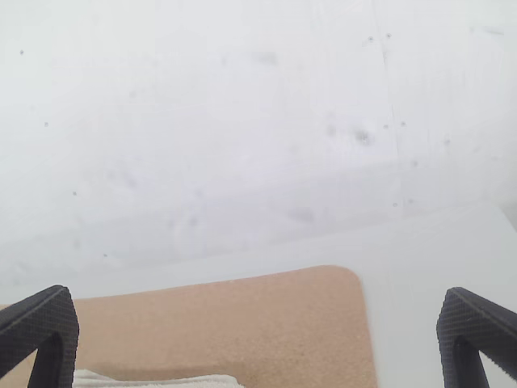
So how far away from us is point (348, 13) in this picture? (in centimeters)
Roughly 51.2 centimeters
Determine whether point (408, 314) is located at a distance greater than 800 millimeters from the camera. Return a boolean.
False
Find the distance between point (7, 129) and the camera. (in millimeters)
Roughly 610 millimeters
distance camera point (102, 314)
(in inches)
Roughly 17.7 inches
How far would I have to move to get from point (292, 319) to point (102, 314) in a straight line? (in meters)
Roughly 0.216 meters
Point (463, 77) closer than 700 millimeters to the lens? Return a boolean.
True
